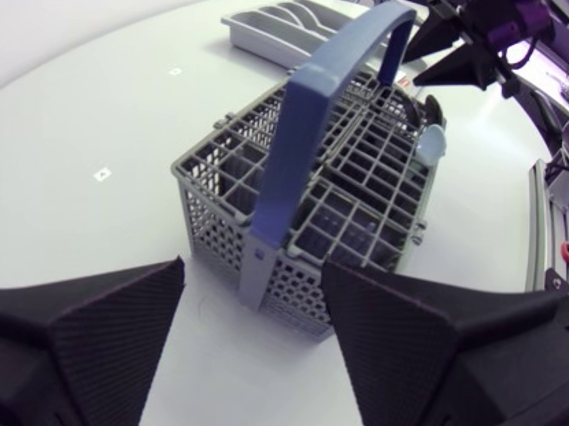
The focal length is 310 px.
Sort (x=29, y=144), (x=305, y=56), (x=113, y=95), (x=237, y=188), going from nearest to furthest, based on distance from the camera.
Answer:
(x=237, y=188) → (x=29, y=144) → (x=113, y=95) → (x=305, y=56)

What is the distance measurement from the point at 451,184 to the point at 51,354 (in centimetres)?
46.0

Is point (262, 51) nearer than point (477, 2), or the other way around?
point (477, 2)

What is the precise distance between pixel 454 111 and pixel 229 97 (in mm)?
433

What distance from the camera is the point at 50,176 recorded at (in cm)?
29.0

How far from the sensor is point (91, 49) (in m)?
0.461

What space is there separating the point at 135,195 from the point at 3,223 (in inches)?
6.63

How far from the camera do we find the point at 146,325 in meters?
0.075

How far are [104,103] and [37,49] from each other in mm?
271

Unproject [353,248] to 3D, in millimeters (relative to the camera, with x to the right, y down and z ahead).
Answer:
(40, 21, 178)

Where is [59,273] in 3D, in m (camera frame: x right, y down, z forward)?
(-0.209, 0.063, 0.234)

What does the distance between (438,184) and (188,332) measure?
35.5cm

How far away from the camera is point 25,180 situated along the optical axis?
27.8 centimetres

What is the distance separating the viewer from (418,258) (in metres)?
0.317

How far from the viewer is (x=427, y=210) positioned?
359mm

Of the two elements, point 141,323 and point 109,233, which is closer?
point 141,323

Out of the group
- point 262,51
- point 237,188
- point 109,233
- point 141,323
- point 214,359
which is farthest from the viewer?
point 262,51

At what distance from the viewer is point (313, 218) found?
7.10 inches

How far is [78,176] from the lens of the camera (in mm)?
298

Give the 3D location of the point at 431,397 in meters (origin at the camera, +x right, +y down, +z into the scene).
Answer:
(0.029, 0.036, 0.048)

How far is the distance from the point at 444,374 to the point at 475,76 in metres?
0.304

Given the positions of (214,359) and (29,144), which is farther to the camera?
(29,144)

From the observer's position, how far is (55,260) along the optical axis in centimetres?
23.9
